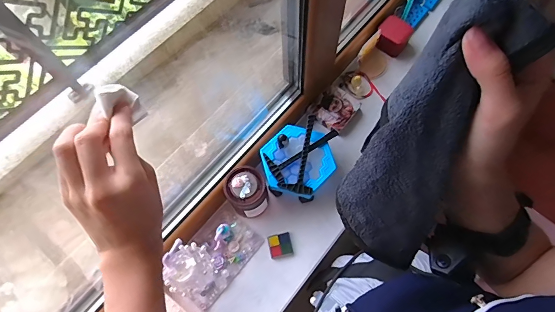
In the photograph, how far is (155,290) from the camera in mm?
284

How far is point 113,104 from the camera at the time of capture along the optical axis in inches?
10.87

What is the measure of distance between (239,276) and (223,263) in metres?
0.036

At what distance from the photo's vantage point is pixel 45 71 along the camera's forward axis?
1223 millimetres

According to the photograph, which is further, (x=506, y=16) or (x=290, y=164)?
(x=290, y=164)

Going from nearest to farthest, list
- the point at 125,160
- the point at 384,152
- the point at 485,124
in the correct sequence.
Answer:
the point at 485,124, the point at 384,152, the point at 125,160

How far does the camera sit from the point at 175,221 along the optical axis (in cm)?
58.5

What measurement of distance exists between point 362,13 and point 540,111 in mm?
864

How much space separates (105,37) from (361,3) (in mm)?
984

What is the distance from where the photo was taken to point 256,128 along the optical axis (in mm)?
648

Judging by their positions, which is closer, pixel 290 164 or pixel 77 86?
pixel 290 164

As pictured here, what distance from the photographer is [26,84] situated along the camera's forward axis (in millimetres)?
1199

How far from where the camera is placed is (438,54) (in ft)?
0.636

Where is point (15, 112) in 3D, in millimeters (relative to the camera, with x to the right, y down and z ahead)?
(-875, -144, 1246)

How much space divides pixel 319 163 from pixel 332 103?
0.144 metres

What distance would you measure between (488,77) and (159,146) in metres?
1.368

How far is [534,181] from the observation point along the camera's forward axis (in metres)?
1.403

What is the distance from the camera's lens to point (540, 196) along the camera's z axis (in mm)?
1422

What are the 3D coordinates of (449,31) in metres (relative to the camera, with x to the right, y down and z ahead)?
(0.093, -0.067, 0.183)

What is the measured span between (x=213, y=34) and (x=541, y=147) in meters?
1.397

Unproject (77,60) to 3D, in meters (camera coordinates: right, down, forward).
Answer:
(-0.701, -0.335, 1.293)

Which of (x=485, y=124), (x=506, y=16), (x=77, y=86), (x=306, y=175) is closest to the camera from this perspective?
(x=506, y=16)
